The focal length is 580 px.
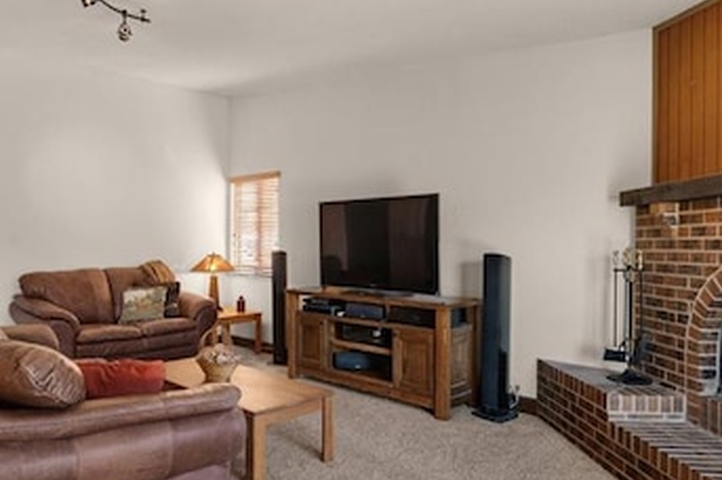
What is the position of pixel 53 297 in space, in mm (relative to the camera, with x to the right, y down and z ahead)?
(-2566, 482, 4520)

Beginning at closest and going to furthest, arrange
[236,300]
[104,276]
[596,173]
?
[596,173] < [104,276] < [236,300]

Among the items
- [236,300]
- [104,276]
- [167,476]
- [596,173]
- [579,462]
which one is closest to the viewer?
[167,476]

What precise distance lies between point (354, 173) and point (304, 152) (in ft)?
2.21

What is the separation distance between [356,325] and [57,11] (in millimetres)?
3106

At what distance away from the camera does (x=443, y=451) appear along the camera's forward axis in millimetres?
3388

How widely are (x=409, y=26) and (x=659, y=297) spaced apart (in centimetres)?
233

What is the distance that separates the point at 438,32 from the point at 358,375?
2574 millimetres

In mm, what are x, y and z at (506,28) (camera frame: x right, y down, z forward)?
(936, -1416, 4064)

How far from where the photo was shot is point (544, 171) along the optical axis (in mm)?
4330

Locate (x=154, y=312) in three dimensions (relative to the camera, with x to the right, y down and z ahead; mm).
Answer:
(-1818, 634, 4857)

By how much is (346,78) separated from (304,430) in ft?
10.5

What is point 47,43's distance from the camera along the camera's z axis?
429 centimetres

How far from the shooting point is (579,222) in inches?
166

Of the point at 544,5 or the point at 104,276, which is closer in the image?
the point at 544,5

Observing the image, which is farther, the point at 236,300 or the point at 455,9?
the point at 236,300

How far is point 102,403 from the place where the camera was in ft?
5.51

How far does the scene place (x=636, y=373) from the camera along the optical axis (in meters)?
3.67

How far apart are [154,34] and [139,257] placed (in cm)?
225

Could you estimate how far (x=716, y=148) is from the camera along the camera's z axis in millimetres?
3512

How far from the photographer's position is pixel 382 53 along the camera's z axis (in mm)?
4665

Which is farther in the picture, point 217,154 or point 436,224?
point 217,154

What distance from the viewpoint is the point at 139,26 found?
4.00 metres
